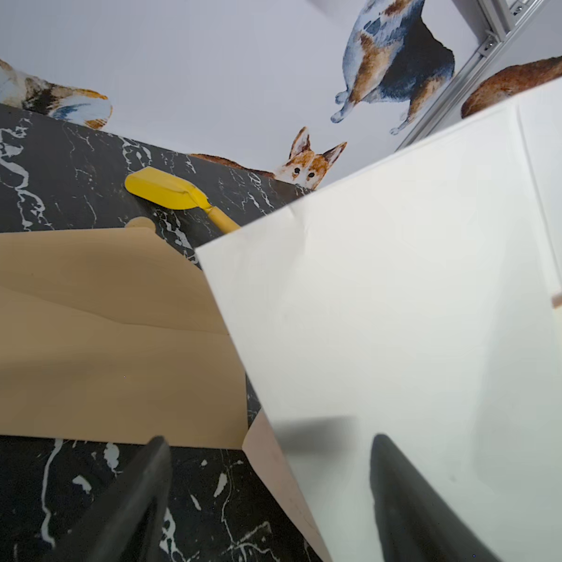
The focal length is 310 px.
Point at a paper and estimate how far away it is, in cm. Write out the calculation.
Location: (389, 277)
Edges: (263, 405), (556, 334)
Span in the image = √((556 − 263)² + (405 − 334)²) = 301 px
Physical span ≈ 9.6 cm
Depth = focal length × physical span ÷ span in the image = 310 × 9.6 ÷ 301 = 9.9 cm
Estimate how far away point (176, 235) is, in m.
0.360
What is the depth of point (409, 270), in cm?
9.8
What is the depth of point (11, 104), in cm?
36.4
